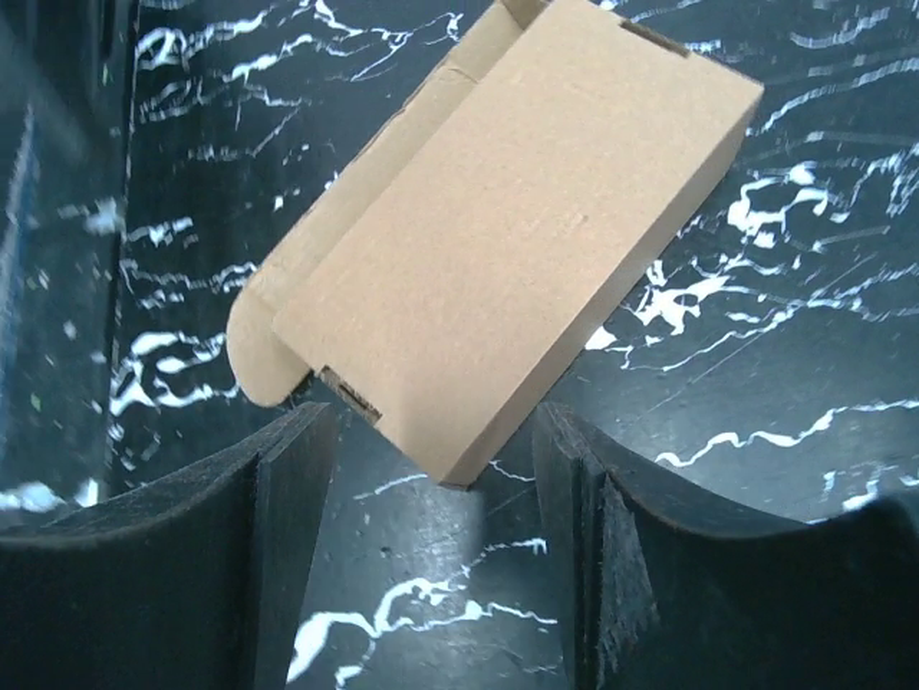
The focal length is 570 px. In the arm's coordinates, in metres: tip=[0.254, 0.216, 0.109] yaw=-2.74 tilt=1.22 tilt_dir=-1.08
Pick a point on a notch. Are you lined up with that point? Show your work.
Notch: at (342, 388)
Where the gripper would land if it went straight down: (462, 440)
Error right in the picture ≈ -0.045 m
Error up in the picture ≈ 0.020 m
Picture right, in the arm's axes = (cos(yaw), sin(yaw)) = (cos(-2.74), sin(-2.74)) = (-0.920, -0.391)
Picture up, in the arm's axes = (-sin(yaw), cos(yaw)) = (0.391, -0.920)
Move = error right * picture right + error up * picture up = -0.045 * (-0.920, -0.391) + 0.020 * (0.391, -0.920) = (0.049, -0.001) m
Target = tip + move = (0.254, 0.216) + (0.049, -0.001) = (0.303, 0.215) m
Length of the move = sqrt(0.049^2 + (-0.001)^2) = 0.049 m
Lined up (within 0.02 m)? 0.049 >= 0.02, so no
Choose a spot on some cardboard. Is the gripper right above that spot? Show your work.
Cardboard: at (493, 240)
Where the gripper would land if it went straight down: (462, 440)
Error right in the picture ≈ 0.013 m
Error up in the picture ≈ 0.071 m
Picture right, in the arm's axes = (cos(yaw), sin(yaw)) = (cos(-2.74), sin(-2.74)) = (-0.920, -0.391)
Picture up, in the arm's axes = (-sin(yaw), cos(yaw)) = (0.391, -0.920)
Move = error right * picture right + error up * picture up = 0.013 * (-0.920, -0.391) + 0.071 * (0.391, -0.920) = (0.016, -0.070) m
Target = tip + move = (0.254, 0.216) + (0.016, -0.070) = (0.270, 0.146) m
Length of the move = sqrt(0.016^2 + (-0.070)^2) = 0.072 m
Lined up (within 0.02 m)? 0.072 >= 0.02, so no
